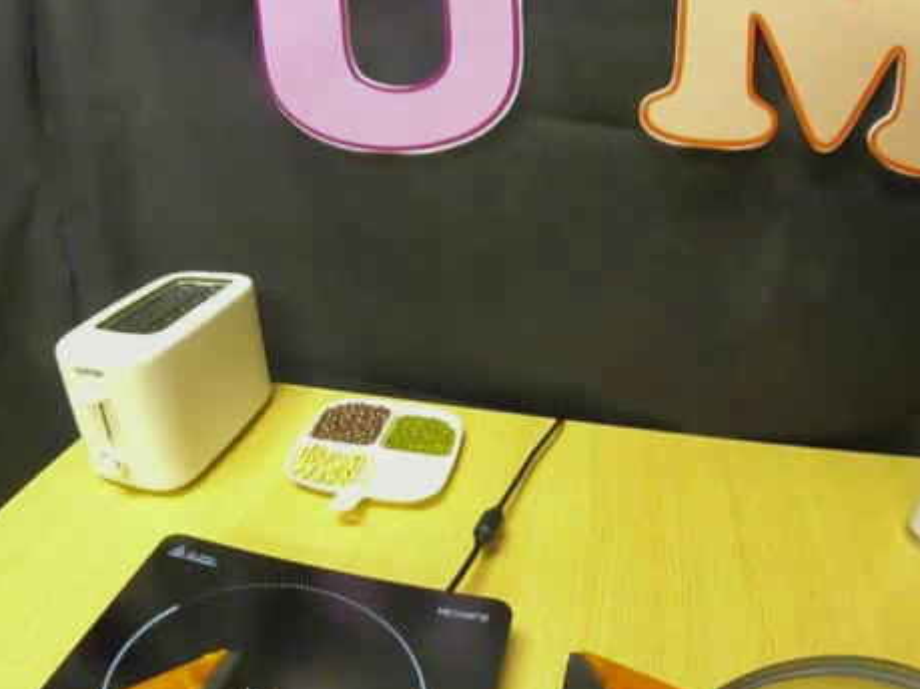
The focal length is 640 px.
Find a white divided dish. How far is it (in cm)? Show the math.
Position in the image: (351, 459)
Opposite edges: (294, 446), (451, 468)
Size in the image = sqrt((451 - 294)^2 + (468 - 446)^2) = 159 px
Physical size ≈ 15.2 cm
Depth = focal length * physical size / size in the image = 640 * 15.2 / 159 = 61.2 cm
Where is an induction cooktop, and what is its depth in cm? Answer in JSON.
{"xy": [369, 655], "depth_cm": 34.8}
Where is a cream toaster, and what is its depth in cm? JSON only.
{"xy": [163, 359], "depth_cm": 50.5}
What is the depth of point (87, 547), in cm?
48.2
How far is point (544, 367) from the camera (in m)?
0.63
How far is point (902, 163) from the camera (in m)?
0.40
